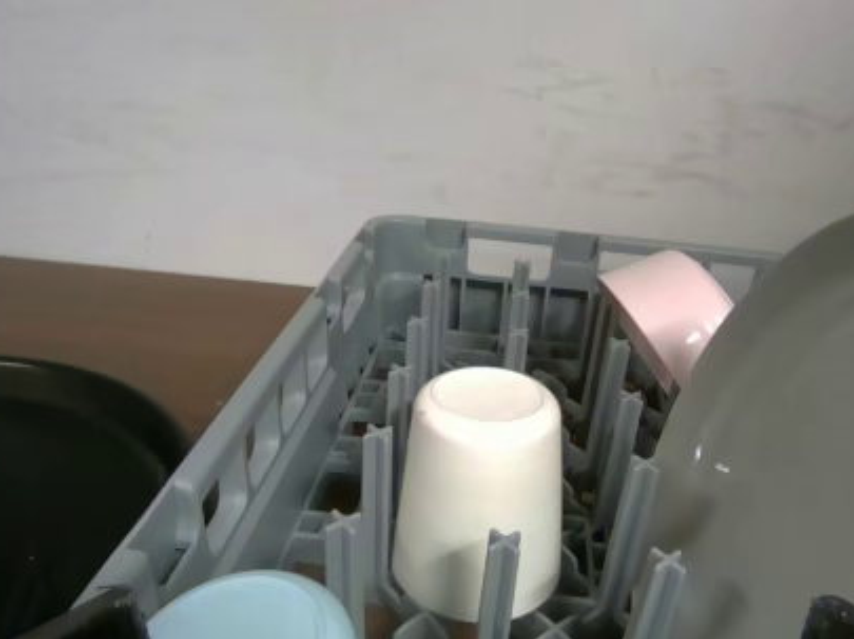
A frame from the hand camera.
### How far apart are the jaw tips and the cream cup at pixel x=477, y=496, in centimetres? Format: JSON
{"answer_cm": 16.3}

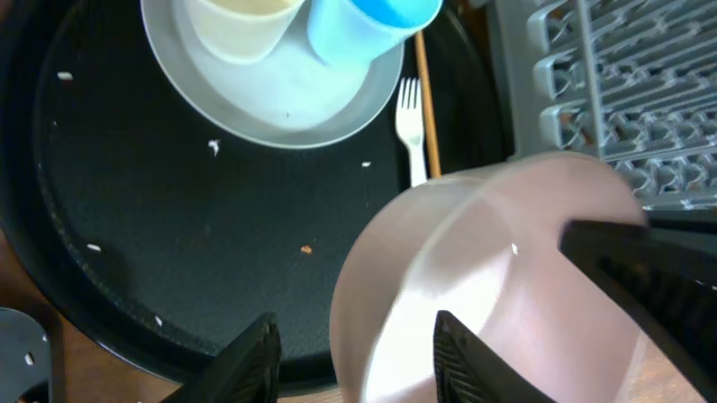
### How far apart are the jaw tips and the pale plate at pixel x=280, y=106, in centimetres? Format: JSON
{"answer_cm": 21.3}

